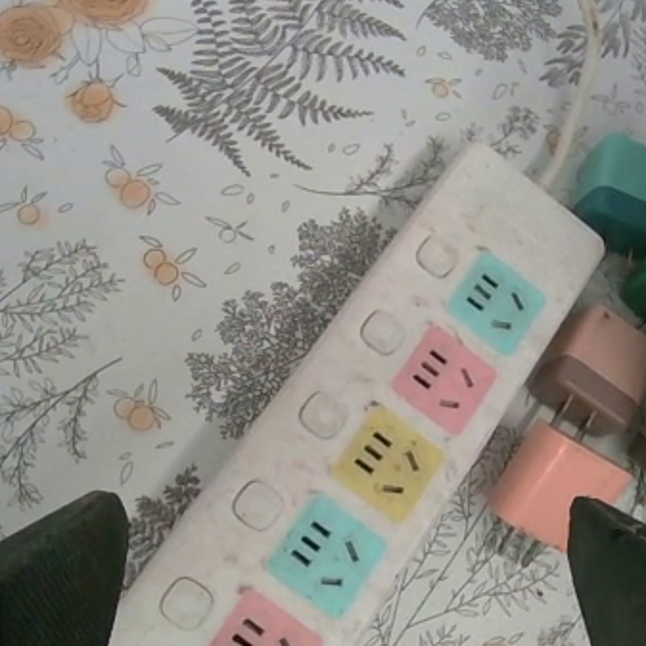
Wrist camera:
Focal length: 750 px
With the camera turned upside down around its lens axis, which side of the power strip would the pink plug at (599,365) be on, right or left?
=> Left.
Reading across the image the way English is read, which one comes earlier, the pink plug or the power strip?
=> The power strip.
